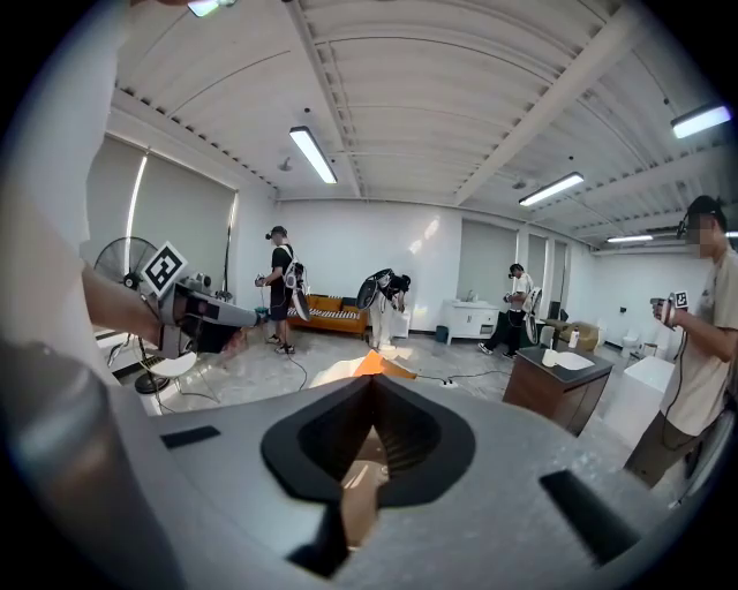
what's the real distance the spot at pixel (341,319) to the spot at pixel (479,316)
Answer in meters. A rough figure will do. I get 2.64 meters.
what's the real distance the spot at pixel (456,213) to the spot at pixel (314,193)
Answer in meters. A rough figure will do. I get 3.16 meters.
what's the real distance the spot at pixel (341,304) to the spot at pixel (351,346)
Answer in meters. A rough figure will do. I get 1.08 meters.
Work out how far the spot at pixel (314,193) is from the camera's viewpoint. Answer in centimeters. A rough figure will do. Its depth is about 350 centimeters.
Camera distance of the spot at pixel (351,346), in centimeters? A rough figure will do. Looks like 290 centimeters.
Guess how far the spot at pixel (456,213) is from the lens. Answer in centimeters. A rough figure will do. The depth is 337 centimeters.
